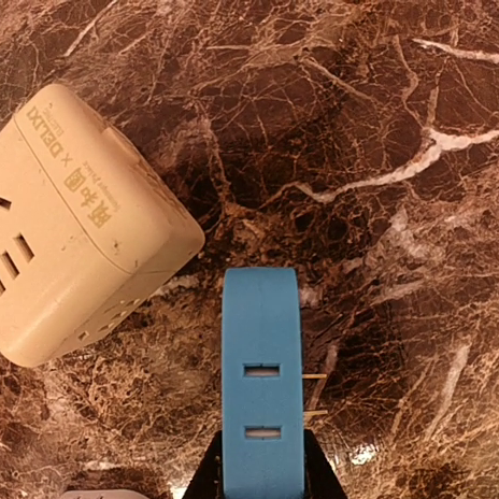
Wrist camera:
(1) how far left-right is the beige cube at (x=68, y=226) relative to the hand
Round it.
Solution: It's 4 cm left.
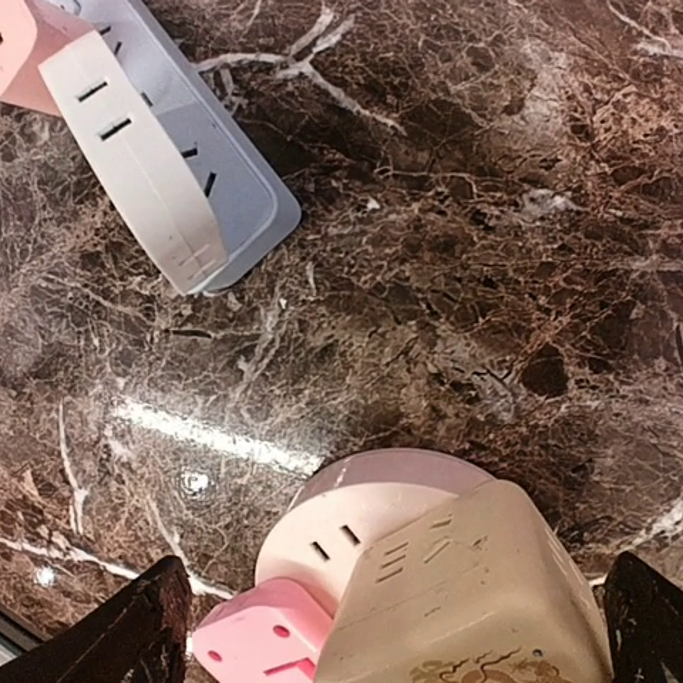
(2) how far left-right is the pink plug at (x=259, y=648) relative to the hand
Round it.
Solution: It's 5 cm left.
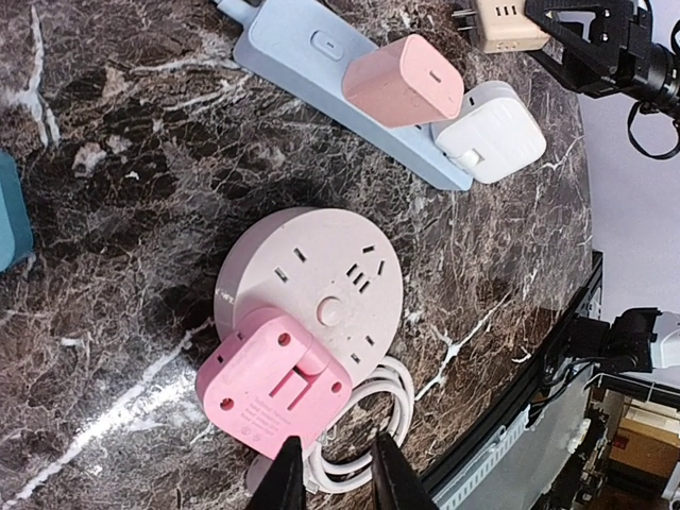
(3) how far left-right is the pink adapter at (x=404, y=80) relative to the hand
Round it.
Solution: It's 3 cm right.
